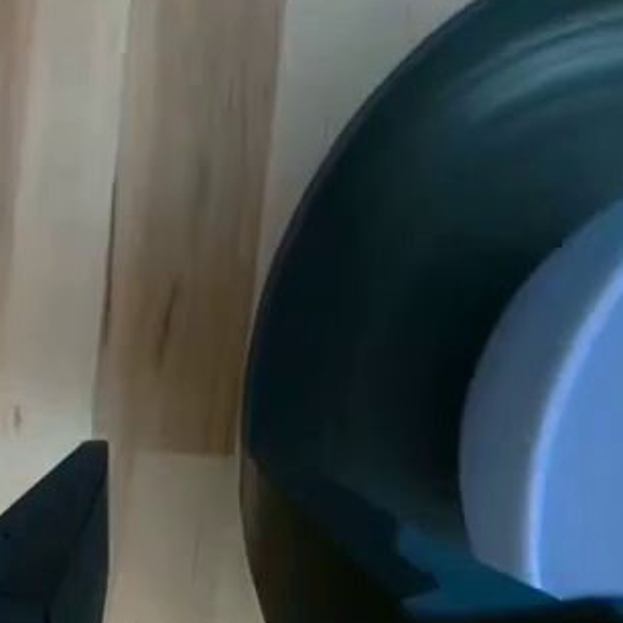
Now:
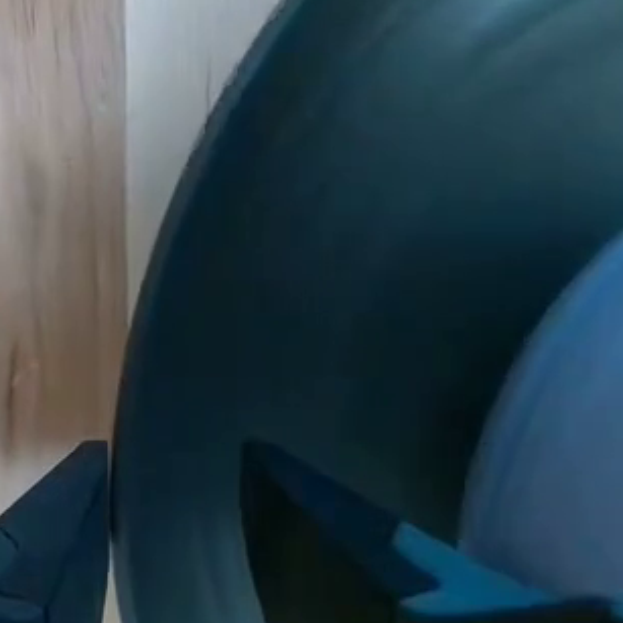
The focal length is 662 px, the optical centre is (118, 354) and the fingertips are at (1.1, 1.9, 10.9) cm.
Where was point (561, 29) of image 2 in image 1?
[573, 101]
